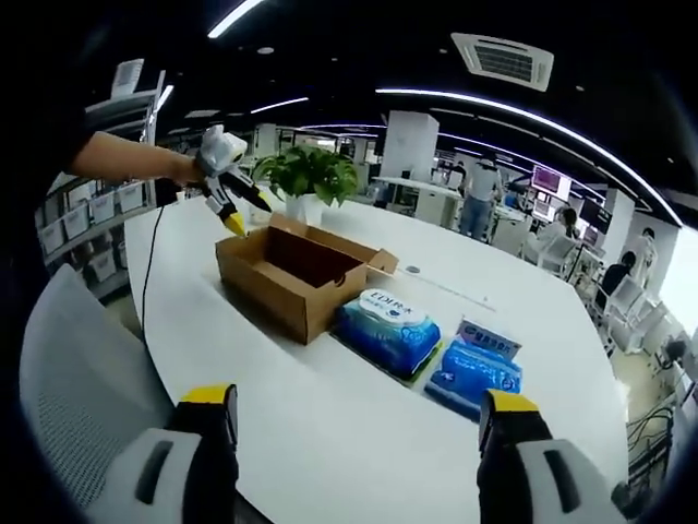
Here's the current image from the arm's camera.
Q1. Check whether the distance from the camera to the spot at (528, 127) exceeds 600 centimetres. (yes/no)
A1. No

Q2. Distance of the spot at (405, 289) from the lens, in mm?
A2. The spot at (405, 289) sits about 521 millimetres away.

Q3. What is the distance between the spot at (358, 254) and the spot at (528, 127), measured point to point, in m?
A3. About 5.629 metres apart.

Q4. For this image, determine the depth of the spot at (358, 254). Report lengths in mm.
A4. That's 591 millimetres.

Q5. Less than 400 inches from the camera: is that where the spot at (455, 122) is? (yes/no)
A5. Yes

